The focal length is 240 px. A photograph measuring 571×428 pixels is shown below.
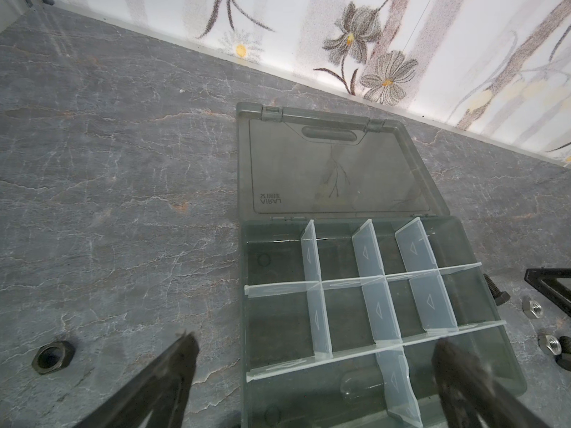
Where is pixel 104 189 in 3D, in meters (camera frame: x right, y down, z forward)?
(-0.202, -0.026, 0.297)

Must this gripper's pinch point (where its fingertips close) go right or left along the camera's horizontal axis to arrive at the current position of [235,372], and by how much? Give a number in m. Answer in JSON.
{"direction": "left", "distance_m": 0.058}

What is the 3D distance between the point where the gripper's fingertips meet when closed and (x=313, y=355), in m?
0.18

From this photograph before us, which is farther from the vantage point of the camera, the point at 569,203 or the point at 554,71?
the point at 569,203

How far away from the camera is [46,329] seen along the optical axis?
23.7 cm

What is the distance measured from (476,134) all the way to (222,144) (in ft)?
1.85

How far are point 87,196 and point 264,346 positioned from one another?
247 millimetres

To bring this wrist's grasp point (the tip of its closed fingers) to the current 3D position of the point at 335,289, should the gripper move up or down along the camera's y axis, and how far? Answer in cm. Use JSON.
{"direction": "down", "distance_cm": 3.6}

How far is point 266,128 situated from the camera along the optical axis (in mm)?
362

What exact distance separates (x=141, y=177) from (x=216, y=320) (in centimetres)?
18.4

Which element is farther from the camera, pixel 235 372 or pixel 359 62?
pixel 359 62

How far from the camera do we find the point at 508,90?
1.408ft

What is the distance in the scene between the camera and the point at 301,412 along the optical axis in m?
0.23

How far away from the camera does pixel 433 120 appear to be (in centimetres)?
50.0

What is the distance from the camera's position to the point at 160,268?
0.27 metres

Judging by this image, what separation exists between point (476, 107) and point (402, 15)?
0.26 metres

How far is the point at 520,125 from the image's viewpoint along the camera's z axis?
48.5 cm

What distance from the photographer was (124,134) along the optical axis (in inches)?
13.04

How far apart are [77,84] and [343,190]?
0.38 meters

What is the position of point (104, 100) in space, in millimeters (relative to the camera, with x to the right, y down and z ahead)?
(-238, -141, 348)

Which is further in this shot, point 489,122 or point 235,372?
point 489,122

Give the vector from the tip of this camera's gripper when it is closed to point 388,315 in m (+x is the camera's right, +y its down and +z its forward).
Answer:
(0.096, 0.048, 0.142)

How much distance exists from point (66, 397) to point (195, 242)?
14.9 centimetres

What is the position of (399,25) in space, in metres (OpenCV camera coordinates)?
(0.191, -0.296, 0.377)

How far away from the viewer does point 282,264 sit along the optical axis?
288mm

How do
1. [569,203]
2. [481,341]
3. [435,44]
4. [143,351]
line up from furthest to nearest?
1. [569,203]
2. [435,44]
3. [481,341]
4. [143,351]

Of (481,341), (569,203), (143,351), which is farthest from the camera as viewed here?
(569,203)
